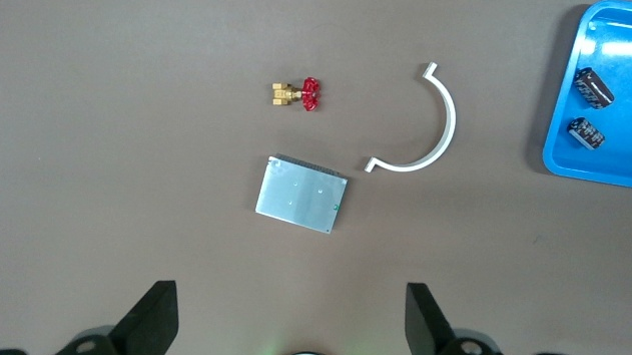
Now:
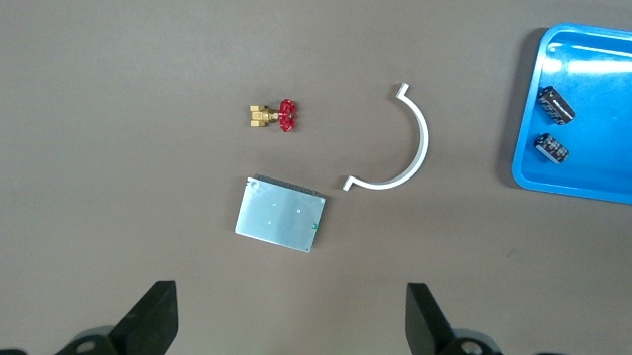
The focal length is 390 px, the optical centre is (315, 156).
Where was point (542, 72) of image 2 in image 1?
[580, 52]
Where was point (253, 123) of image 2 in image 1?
[275, 101]
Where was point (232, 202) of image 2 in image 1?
[253, 181]
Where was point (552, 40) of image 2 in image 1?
[594, 17]
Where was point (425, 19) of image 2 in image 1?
out of view
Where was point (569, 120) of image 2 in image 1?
[607, 104]
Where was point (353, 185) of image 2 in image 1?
[375, 166]
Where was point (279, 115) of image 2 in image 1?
[302, 94]
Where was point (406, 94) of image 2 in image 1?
[434, 74]
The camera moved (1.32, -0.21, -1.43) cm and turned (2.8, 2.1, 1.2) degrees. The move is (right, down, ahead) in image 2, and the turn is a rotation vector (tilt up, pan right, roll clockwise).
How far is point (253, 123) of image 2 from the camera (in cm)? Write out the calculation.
Same point in image 1: (275, 101)
Lens distortion: small
Corrected for the turn = (275, 101) rotated by (-2.8, -2.1, -1.2) degrees = (260, 121)
Disparity in x = 260 − 253 = 7 px, too small to triangulate
Depth ≈ 63.3 cm
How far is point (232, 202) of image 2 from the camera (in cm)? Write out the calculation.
Same point in image 1: (253, 181)
Lens distortion: small
Corrected for the turn = (253, 181) rotated by (-2.8, -2.1, -1.2) degrees = (239, 202)
Disparity in x = 239 − 232 = 7 px, too small to triangulate
Depth ≈ 67.6 cm
